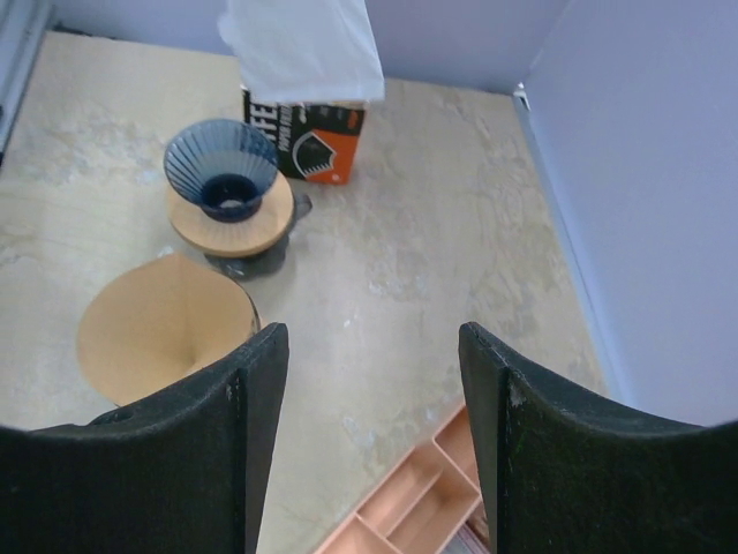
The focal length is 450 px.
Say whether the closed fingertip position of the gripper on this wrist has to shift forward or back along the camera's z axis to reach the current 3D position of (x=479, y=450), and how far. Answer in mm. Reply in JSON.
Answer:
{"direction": "back", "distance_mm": 27}

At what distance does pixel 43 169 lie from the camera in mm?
510

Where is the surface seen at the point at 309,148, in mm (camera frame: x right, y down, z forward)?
(-80, -161, 541)

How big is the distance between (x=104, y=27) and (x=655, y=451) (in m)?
0.828

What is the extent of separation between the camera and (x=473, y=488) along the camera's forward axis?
383 mm

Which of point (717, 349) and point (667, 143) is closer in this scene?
point (717, 349)

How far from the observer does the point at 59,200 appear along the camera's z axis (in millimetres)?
498

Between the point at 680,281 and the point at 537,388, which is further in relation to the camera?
the point at 680,281

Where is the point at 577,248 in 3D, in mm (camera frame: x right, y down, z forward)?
(294, -50, 661)

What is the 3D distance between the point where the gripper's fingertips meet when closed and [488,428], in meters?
0.052

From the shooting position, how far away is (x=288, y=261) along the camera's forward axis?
533 millimetres

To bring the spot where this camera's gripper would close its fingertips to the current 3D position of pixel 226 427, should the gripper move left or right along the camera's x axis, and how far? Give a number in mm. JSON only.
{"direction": "left", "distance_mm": 28}

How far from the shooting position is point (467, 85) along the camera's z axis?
809 mm

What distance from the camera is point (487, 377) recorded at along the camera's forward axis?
0.112m

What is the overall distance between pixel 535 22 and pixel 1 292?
2.636ft

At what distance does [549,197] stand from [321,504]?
21.19 inches

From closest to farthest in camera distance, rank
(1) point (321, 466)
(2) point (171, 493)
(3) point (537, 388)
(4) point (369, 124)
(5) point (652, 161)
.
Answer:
(2) point (171, 493)
(3) point (537, 388)
(1) point (321, 466)
(5) point (652, 161)
(4) point (369, 124)

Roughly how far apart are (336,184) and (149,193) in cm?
22.6

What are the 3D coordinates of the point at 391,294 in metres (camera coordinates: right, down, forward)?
(0.018, 0.014, 0.548)

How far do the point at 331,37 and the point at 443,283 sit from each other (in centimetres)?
37.6

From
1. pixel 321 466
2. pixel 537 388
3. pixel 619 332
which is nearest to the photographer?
pixel 537 388

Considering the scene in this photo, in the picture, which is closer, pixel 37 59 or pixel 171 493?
pixel 171 493

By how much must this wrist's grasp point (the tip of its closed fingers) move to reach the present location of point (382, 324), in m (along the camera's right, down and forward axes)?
(0.008, 0.033, 0.377)

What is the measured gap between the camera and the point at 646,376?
547mm

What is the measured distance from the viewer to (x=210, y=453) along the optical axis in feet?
0.265

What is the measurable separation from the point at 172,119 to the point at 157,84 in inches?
2.60

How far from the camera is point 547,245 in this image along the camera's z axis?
0.648 m
